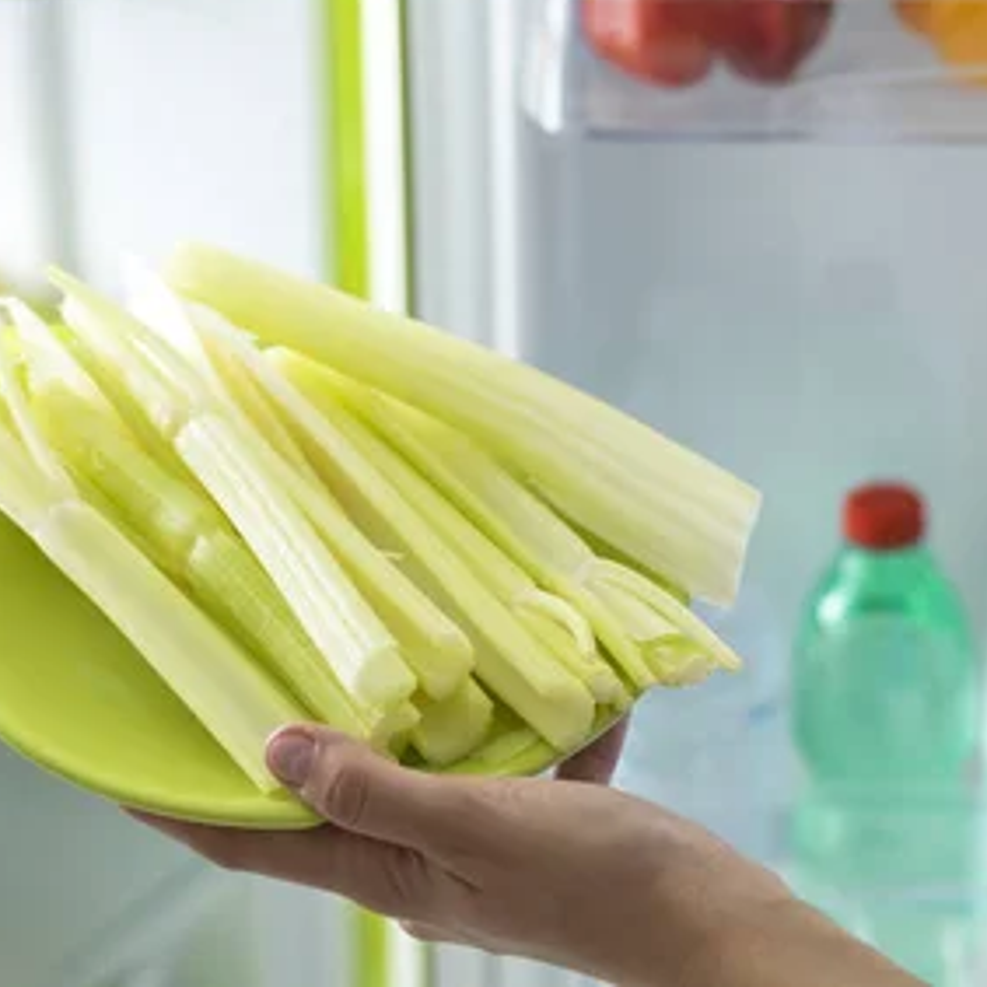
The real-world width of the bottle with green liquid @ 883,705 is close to 0.07 m.
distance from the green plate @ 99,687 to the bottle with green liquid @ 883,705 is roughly 0.58 m
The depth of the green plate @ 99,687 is 1.14 m.
